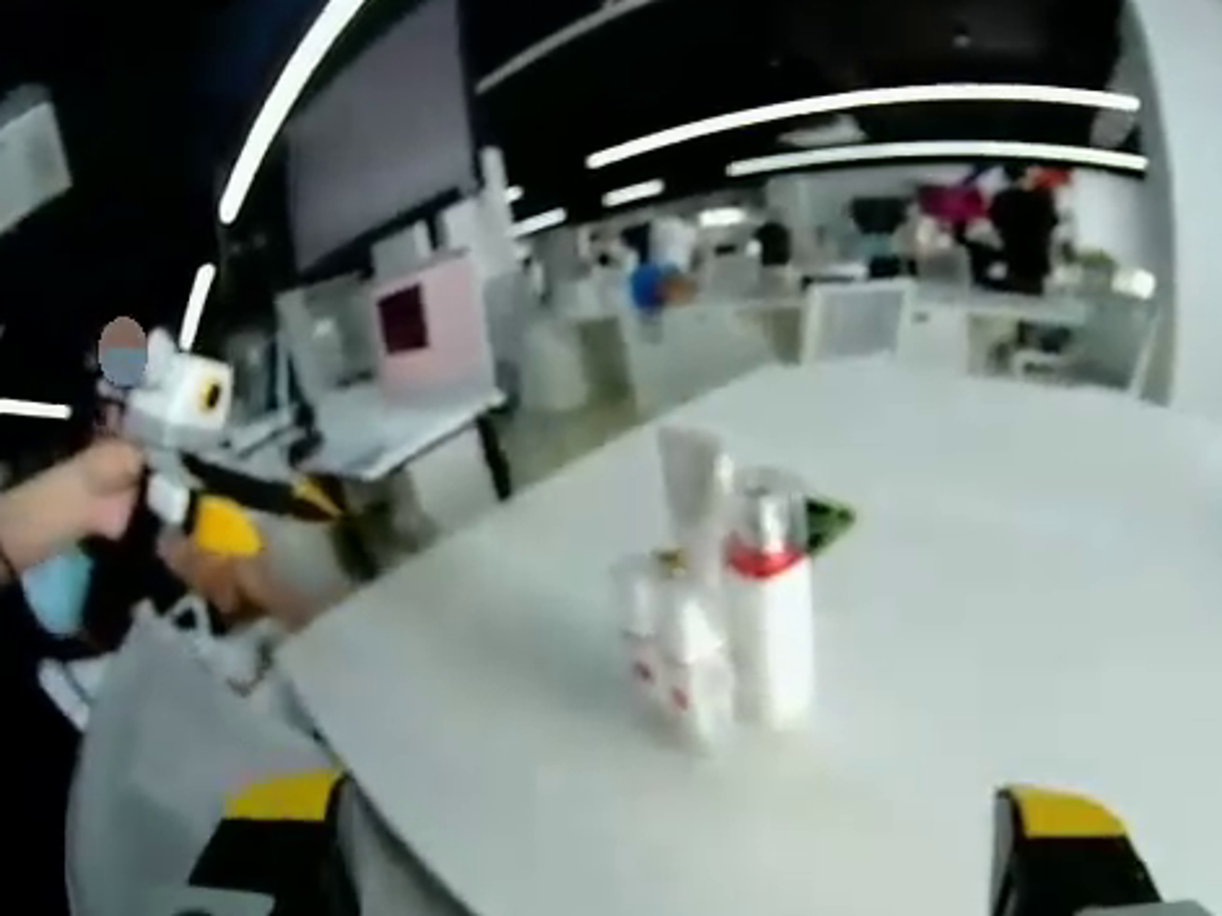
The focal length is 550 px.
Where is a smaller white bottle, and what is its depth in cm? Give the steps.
Pixel: (694, 691)
Edges: (662, 661), (727, 661)
Size in the image = 727 - 662 = 65 px
Physical size: about 3.6 cm
Distance = focal length * physical size / size in the image = 550 * 3.6 / 65 = 30.5 cm
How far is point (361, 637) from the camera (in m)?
0.513
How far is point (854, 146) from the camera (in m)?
3.772
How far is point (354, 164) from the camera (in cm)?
58.7
